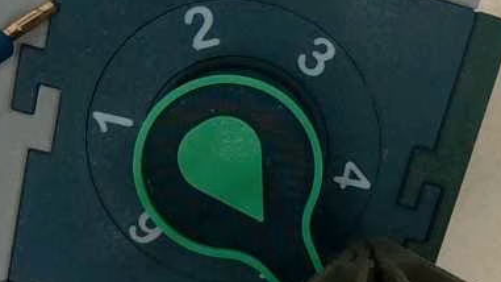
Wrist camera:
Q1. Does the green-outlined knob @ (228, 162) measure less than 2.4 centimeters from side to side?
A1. no

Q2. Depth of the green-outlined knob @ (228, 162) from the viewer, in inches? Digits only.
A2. 5

